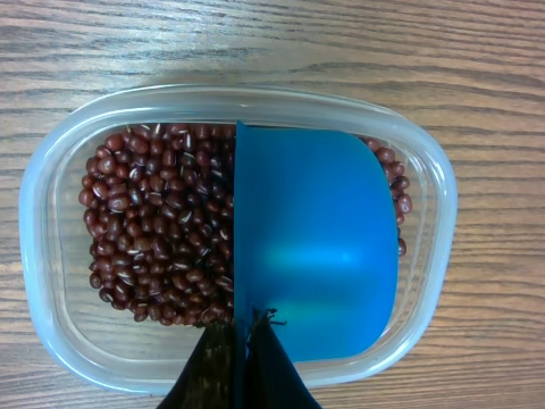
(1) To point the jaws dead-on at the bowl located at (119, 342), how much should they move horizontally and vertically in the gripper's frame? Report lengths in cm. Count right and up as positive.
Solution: -7.9, -9.8
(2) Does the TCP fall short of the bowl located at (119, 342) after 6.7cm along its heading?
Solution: Yes
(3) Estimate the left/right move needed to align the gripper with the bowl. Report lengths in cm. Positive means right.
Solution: -7.9
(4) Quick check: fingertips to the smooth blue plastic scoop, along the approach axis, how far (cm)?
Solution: 1.8
